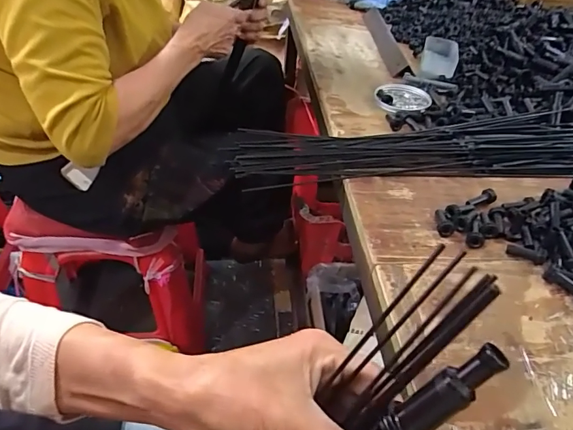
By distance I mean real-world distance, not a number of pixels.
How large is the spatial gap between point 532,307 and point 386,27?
70.7 centimetres

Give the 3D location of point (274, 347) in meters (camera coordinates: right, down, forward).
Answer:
(-0.007, 0.078, 0.259)

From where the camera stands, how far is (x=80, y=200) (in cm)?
76.2

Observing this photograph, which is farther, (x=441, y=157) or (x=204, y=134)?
(x=204, y=134)

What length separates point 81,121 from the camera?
0.594 metres

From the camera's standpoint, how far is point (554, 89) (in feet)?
2.283

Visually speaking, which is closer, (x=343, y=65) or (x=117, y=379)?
(x=117, y=379)

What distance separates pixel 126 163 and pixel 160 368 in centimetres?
57.3

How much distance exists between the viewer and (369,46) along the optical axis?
0.870 metres

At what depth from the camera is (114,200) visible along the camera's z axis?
760 millimetres

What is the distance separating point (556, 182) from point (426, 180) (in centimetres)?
18.3

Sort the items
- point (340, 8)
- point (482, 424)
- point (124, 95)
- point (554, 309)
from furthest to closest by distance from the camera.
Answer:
1. point (340, 8)
2. point (124, 95)
3. point (554, 309)
4. point (482, 424)

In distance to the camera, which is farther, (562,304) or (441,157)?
(441,157)

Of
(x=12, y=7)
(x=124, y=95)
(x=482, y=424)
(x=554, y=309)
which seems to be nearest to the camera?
(x=482, y=424)

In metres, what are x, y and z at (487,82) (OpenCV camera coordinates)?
(0.339, -0.222, 0.736)

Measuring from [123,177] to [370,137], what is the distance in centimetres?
42.1

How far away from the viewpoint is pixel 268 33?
3.823ft

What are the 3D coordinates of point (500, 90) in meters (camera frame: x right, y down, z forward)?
(0.351, -0.204, 0.718)

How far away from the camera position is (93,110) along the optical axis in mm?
592

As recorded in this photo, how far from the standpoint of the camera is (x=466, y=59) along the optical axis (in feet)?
2.631

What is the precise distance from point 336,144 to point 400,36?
1.467 ft

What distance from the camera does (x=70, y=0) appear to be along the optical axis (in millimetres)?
562

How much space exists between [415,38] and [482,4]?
186 mm
